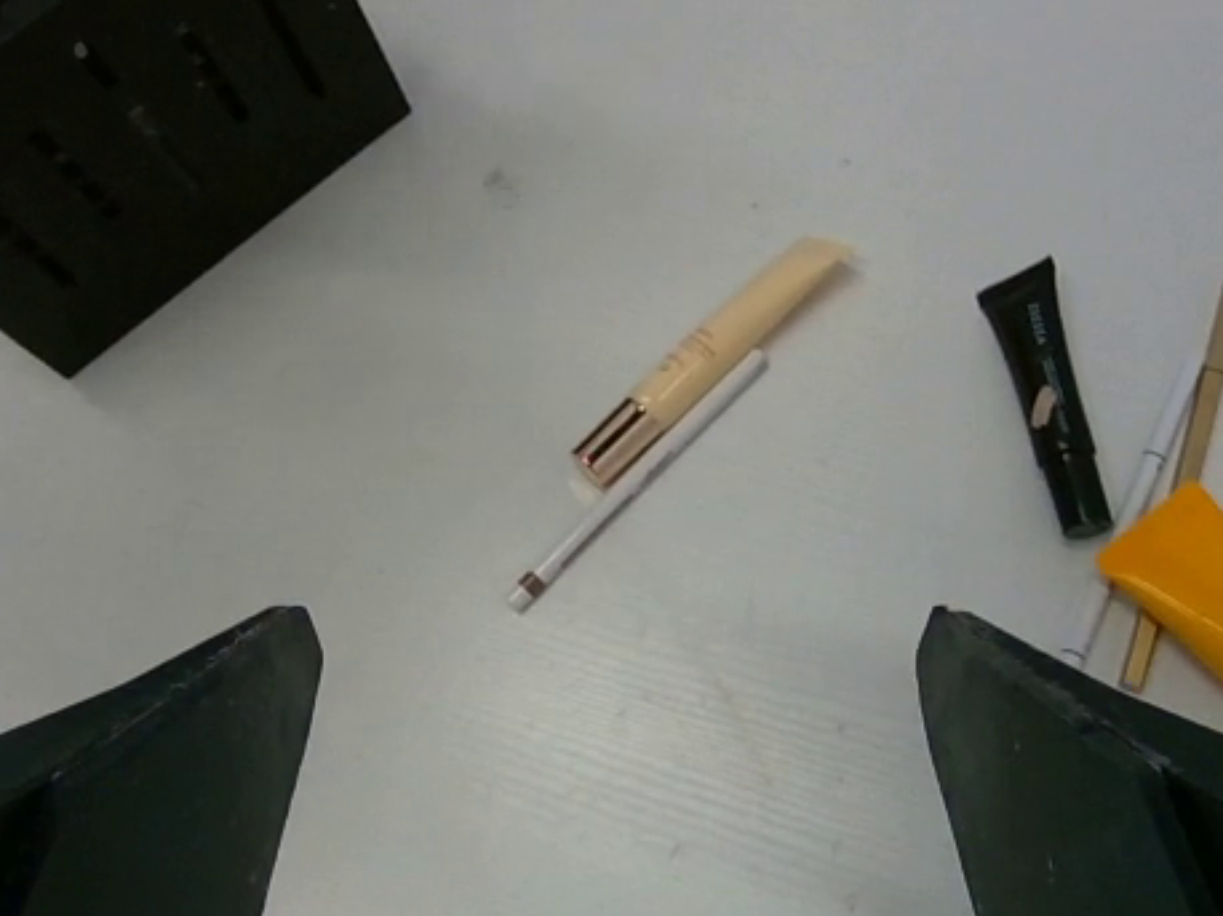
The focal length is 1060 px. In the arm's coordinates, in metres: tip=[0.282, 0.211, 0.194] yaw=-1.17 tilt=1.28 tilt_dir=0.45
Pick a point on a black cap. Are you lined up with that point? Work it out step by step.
Black cap: pixel (1074, 474)
Going straight down, the gripper lands at: (730, 805)
Gap right in the picture ≈ 0.115 m
Gap up in the picture ≈ 0.096 m
Picture right, in the arm's axes = (cos(yaw), sin(yaw)) = (cos(-1.17), sin(-1.17)) = (0.390, -0.921)
Picture up, in the arm's axes = (-sin(yaw), cos(yaw)) = (0.921, 0.390)
Move = gap right · picture right + gap up · picture up = 0.115 · (0.390, -0.921) + 0.096 · (0.921, 0.390) = (0.133, -0.068) m
Goal = tip + move = (0.282, 0.211) + (0.133, -0.068) = (0.415, 0.143) m
Distance to move = √(0.133² + (-0.068)²) = 0.149 m
Lined up (within 0.02 m)? 0.149 ≥ 0.02, so no
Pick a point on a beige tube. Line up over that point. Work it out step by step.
Beige tube: pixel (783, 287)
Going straight down, the gripper lands at: (730, 805)
Gap right in the picture ≈ 0.029 m
Gap up in the picture ≈ 0.177 m
Picture right, in the arm's axes = (cos(yaw), sin(yaw)) = (cos(-1.17), sin(-1.17)) = (0.390, -0.921)
Picture up, in the arm's axes = (-sin(yaw), cos(yaw)) = (0.921, 0.390)
Move = gap right · picture right + gap up · picture up = 0.029 · (0.390, -0.921) + 0.177 · (0.921, 0.390) = (0.174, 0.042) m
Goal = tip + move = (0.282, 0.211) + (0.174, 0.042) = (0.456, 0.253) m
Distance to move = √(0.174² + 0.042²) = 0.179 m
Lined up already (within 0.02 m)? 0.179 ≥ 0.02, so no
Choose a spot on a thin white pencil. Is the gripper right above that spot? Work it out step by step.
Thin white pencil: pixel (754, 367)
Going straight down, the gripper lands at: (730, 805)
Gap right in the picture ≈ 0.016 m
Gap up in the picture ≈ 0.151 m
Picture right, in the arm's axes = (cos(yaw), sin(yaw)) = (cos(-1.17), sin(-1.17)) = (0.390, -0.921)
Picture up, in the arm's axes = (-sin(yaw), cos(yaw)) = (0.921, 0.390)
Move = gap right · picture right + gap up · picture up = 0.016 · (0.390, -0.921) + 0.151 · (0.921, 0.390) = (0.145, 0.044) m
Goal = tip + move = (0.282, 0.211) + (0.145, 0.044) = (0.427, 0.255) m
Distance to move = √(0.145² + 0.044²) = 0.152 m
Lined up (within 0.02 m)? 0.152 ≥ 0.02, so no
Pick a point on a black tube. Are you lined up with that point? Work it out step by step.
Black tube: pixel (1021, 303)
Going straight down, the gripper lands at: (730, 805)
Gap right in the picture ≈ 0.109 m
Gap up in the picture ≈ 0.161 m
Picture right, in the arm's axes = (cos(yaw), sin(yaw)) = (cos(-1.17), sin(-1.17)) = (0.390, -0.921)
Picture up, in the arm's axes = (-sin(yaw), cos(yaw)) = (0.921, 0.390)
Move = gap right · picture right + gap up · picture up = 0.109 · (0.390, -0.921) + 0.161 · (0.921, 0.390) = (0.191, -0.038) m
Goal = tip + move = (0.282, 0.211) + (0.191, -0.038) = (0.473, 0.173) m
Distance to move = √(0.191² + (-0.038)²) = 0.195 m
Lined up (within 0.02 m)? 0.195 ≥ 0.02, so no
